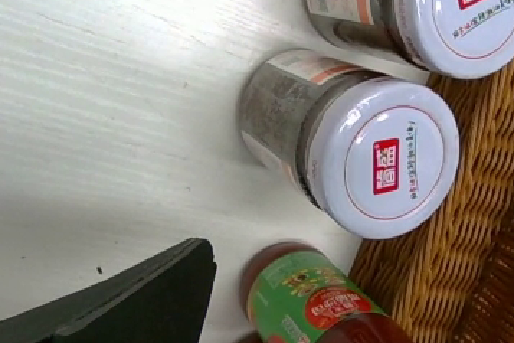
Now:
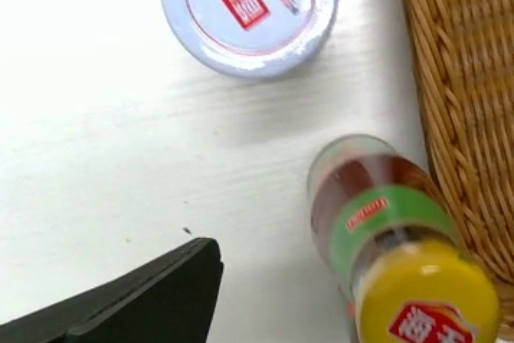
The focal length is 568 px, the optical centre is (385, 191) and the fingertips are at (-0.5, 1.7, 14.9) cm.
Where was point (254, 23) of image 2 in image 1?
[382, 191]
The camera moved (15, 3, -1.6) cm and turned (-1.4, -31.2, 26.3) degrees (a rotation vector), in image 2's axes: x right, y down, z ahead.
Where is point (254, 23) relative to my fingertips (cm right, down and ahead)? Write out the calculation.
Same point in image 1: (382, 191)
Lens distortion: small
Without the rotation = (382, 191) rotated by (1.4, 31.2, -26.3) degrees = (709, 99)
Parallax in x = 709 − 254 = 455 px
Pixels from centre = 709 − 385 = 324 px
Depth = (focal length × move right − pixels from centre × move ahead) ÷ parallax = (568 × 15 − 324 × (-1.6)) ÷ 455 = (8520 − (-518.4)) ÷ 455 = 9038.4 ÷ 455 = 19.9 cm
Right of the camera = (x − centre x) × depth ÷ focal length = (254 − 385) × 19.9 ÷ 568 = -4.6 cm
Down from the camera = (y − centre y) × depth ÷ focal length = (23 − 191) × 19.9 ÷ 568 = -5.9 cm
Offset = (right, down, depth) − fingertips = (-4.6, -5.9, 19.9) − (-0.5, 1.7, 14.9) = (-4.1, -7.6, 5.0) cm
Is that point where the fingertips would close? no
